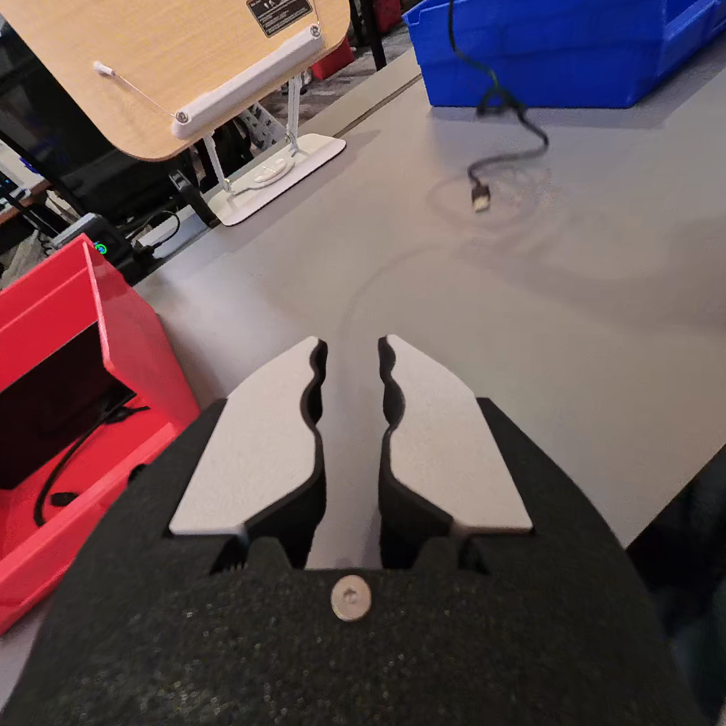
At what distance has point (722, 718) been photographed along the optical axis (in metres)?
0.14

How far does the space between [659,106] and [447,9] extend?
24.0 cm

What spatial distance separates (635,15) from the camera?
0.860 feet

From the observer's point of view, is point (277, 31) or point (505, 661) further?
point (277, 31)

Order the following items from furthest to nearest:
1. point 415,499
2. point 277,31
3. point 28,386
1. point 277,31
2. point 28,386
3. point 415,499

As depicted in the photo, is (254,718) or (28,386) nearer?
(254,718)

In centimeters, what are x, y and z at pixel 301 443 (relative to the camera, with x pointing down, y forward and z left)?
(1.9, 7.9, 1.5)

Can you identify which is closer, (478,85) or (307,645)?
(307,645)

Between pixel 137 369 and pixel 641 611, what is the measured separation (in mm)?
237

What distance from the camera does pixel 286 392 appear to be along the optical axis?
0.312 ft

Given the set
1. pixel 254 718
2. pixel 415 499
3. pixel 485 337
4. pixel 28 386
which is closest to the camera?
pixel 254 718

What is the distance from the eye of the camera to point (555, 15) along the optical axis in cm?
30.0

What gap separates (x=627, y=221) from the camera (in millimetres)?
237

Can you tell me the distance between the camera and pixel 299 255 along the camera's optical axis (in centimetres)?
37.1

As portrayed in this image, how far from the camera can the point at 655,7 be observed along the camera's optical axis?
25.1 cm

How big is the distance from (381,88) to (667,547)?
29.78 inches

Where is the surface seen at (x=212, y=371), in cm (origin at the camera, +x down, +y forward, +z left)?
(0.8, 30.4, 13.9)

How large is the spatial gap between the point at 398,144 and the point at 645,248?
34.5cm

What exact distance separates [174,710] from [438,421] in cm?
6.8

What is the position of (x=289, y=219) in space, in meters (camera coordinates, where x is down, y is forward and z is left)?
(-0.188, 0.435, 0.096)

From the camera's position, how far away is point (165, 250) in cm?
53.0

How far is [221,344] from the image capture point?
1.064 feet

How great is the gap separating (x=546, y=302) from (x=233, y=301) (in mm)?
301
